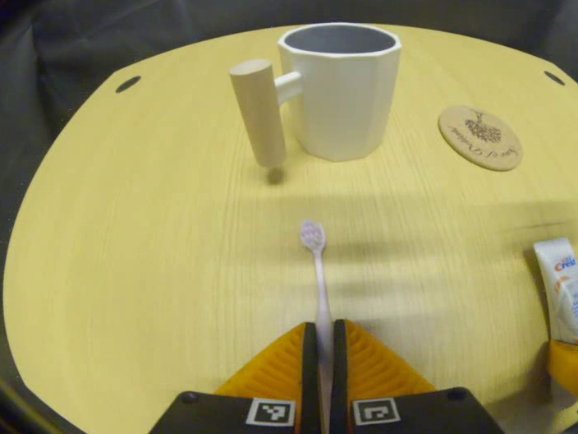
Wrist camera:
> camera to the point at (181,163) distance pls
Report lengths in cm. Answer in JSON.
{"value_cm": 23.0}
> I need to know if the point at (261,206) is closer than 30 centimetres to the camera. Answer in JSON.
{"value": true}
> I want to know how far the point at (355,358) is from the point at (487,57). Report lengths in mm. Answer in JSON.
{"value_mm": 542}
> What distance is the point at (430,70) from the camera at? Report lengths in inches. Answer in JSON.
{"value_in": 10.2}
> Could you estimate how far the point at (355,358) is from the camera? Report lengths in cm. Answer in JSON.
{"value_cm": 9.9}
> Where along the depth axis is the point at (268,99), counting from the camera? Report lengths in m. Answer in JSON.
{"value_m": 0.129}
